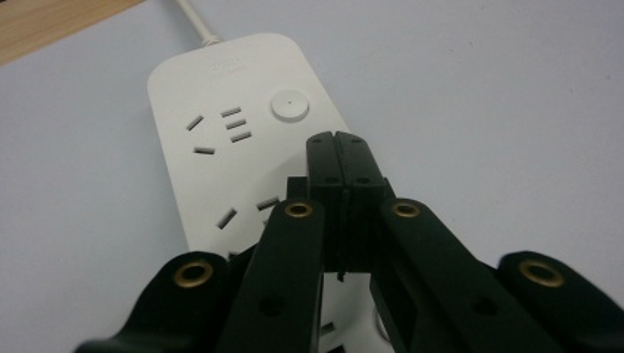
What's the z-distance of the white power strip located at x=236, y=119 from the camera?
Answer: 12.6 centimetres
